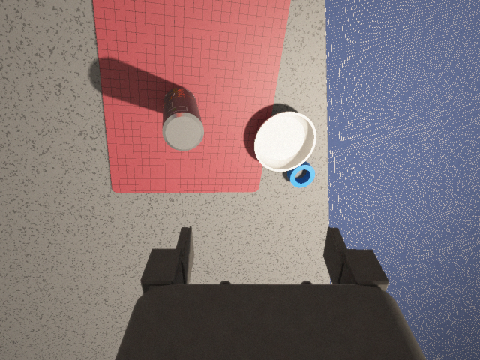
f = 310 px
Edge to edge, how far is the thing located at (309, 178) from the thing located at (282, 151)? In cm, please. About 0.8 cm
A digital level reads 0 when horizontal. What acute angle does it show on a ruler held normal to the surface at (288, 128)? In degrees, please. About 90°
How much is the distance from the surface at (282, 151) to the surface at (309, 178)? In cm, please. About 8.5 cm
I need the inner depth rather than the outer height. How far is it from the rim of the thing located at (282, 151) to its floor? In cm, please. About 1.8 cm
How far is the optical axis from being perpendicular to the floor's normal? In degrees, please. About 57°
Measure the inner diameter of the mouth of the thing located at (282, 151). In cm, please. About 10.8 cm
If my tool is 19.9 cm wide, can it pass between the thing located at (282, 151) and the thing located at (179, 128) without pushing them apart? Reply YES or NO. NO
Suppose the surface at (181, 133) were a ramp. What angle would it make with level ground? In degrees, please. About 0°
